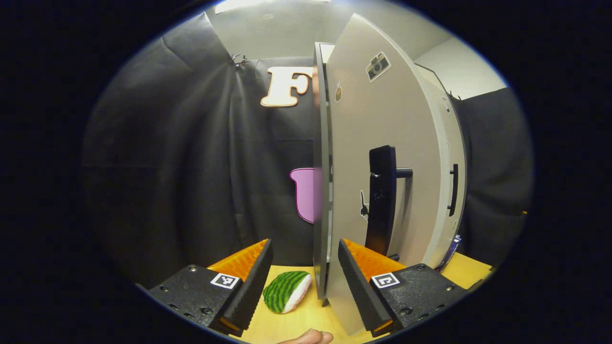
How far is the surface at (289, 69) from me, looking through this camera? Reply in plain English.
The camera is 61 cm from the surface at (289, 69).
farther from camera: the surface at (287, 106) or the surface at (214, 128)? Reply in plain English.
That's the surface at (287, 106).
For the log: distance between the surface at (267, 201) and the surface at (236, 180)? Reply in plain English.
Roughly 17 cm in a straight line.
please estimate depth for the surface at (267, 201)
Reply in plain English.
Its depth is about 65 cm.
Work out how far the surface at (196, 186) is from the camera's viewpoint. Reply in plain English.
Roughly 38 cm.
